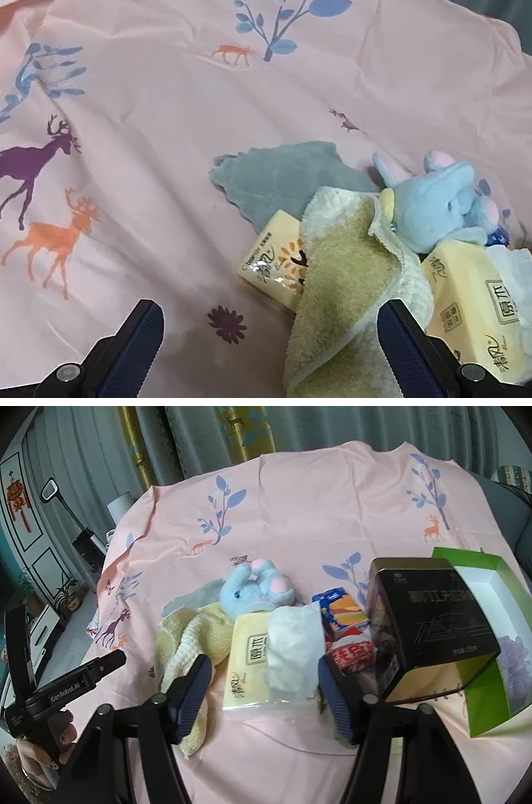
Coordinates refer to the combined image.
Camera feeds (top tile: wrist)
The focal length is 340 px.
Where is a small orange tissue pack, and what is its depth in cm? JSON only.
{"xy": [275, 260], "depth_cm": 20.5}
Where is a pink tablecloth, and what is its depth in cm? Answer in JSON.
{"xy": [143, 144], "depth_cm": 26.4}
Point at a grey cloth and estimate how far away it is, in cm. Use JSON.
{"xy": [285, 179], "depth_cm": 26.7}
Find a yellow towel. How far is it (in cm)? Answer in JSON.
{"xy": [351, 332], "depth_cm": 16.7}
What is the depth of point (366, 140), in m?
0.352
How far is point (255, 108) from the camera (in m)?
0.347
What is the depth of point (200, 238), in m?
0.228
